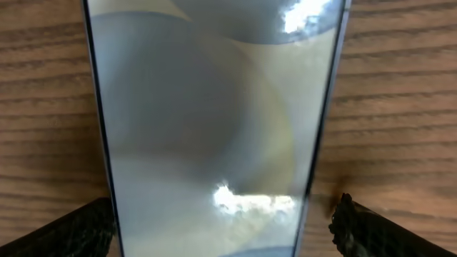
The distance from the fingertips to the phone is 1.6 inches.
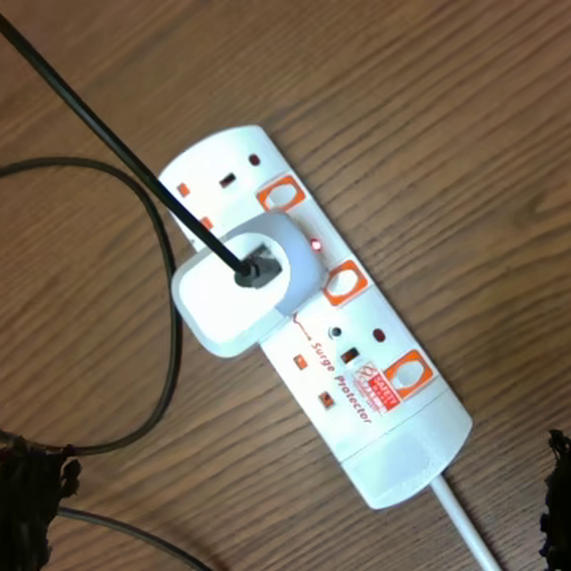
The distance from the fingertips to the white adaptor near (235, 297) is 5.4 inches.
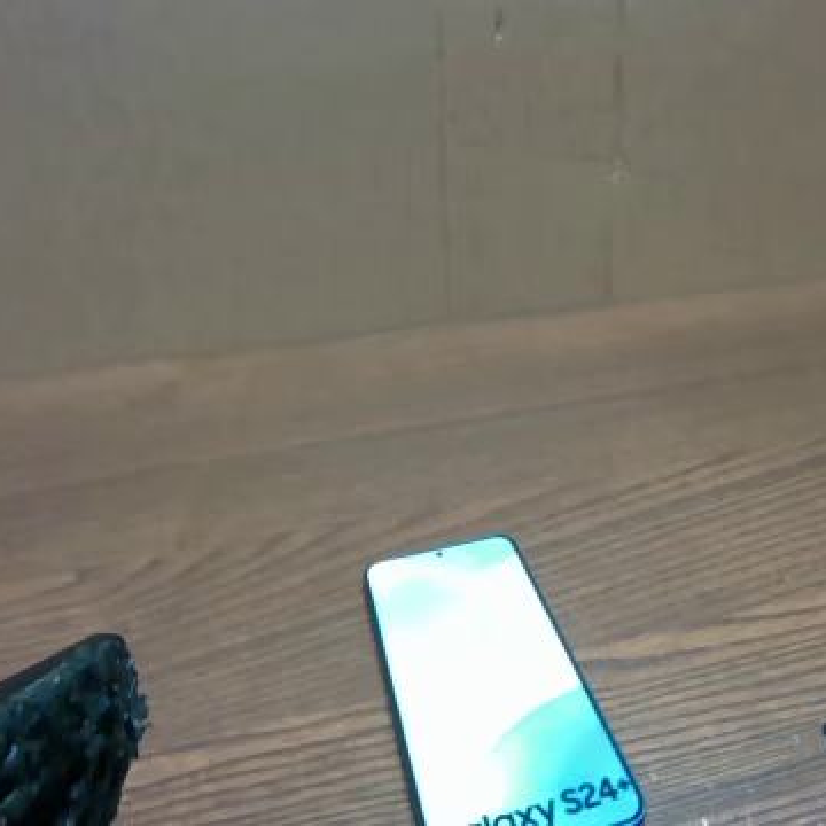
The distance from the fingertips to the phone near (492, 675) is 8.5 inches.
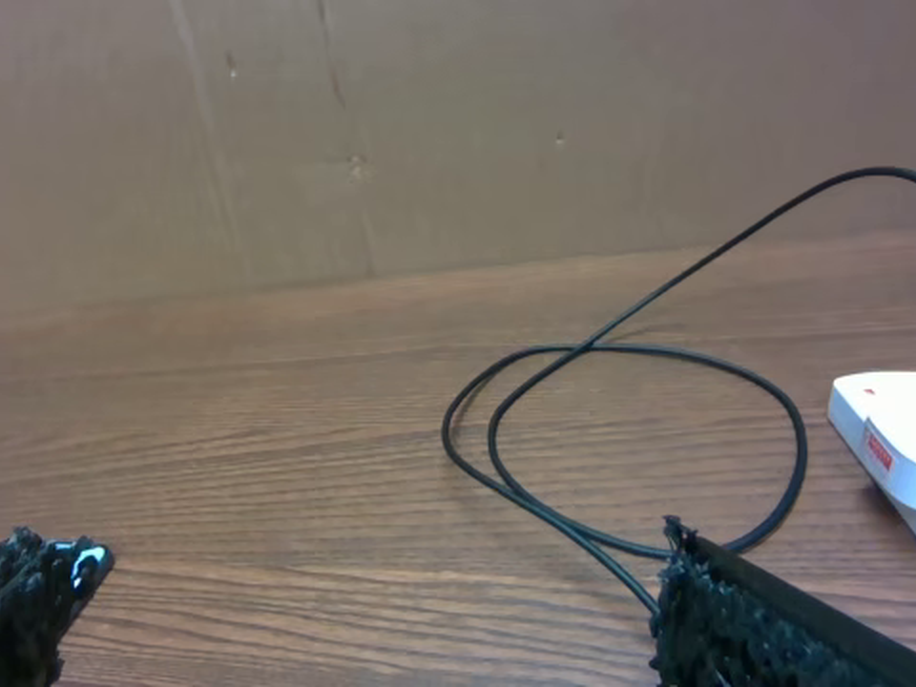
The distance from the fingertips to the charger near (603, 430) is 12.6 inches.
